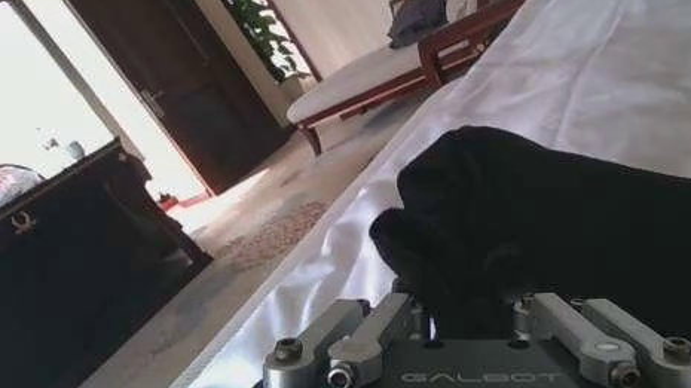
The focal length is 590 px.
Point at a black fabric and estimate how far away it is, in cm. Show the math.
Location: (421, 14)
Edge pixels: (389, 35), (444, 0)
Size in the image = sqrt((444 - 389)^2 + (35 - 0)^2) = 65 px
Physical size ≈ 39.6 cm
Depth = focal length * physical size / size in the image = 590 * 39.6 / 65 = 359.4 cm
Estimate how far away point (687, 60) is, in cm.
48.8
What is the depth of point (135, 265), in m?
2.964
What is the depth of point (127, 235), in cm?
297.5
